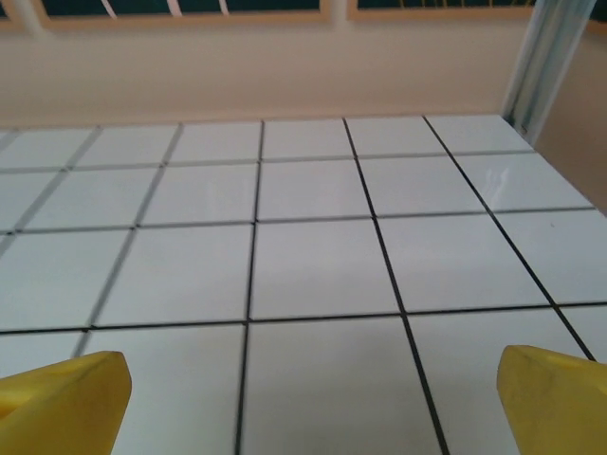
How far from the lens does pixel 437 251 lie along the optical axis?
282mm

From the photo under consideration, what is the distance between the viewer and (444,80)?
1.592 feet

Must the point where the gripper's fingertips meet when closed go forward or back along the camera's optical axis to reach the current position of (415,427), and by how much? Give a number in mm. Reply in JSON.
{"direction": "forward", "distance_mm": 93}

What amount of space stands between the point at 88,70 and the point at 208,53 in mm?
150

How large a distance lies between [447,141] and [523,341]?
257mm

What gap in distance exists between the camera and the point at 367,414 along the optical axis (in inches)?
7.54

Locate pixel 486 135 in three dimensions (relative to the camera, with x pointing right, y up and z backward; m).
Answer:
(0.210, 0.111, -0.427)

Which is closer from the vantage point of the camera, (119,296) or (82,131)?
(119,296)

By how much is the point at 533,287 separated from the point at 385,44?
0.339 meters

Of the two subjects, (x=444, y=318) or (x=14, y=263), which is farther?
(x=14, y=263)

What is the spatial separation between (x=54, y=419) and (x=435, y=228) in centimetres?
28.2

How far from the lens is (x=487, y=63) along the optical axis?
0.475 meters

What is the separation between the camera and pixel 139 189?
0.352m

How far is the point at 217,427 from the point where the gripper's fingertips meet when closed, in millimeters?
123

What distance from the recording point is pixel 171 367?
0.700 feet

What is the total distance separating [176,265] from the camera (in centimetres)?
27.5

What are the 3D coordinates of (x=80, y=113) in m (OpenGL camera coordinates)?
(-0.290, 0.154, -0.483)

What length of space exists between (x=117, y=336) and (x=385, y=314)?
0.552ft

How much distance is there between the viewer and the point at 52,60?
447mm

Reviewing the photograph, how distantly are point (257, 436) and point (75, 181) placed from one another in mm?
308

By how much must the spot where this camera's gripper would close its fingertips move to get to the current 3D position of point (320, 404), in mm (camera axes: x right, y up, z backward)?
(7, -56, -103)

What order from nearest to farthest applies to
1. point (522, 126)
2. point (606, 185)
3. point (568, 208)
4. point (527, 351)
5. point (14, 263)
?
point (527, 351)
point (14, 263)
point (568, 208)
point (606, 185)
point (522, 126)

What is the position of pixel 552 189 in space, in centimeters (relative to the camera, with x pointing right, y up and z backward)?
(23.1, 3.9, -34.4)

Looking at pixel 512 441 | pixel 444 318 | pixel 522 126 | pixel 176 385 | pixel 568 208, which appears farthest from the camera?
pixel 522 126

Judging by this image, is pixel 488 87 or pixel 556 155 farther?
pixel 488 87

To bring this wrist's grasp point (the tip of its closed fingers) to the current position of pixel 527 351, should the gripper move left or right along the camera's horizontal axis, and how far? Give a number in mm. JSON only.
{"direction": "right", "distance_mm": 48}

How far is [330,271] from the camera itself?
26.8 cm
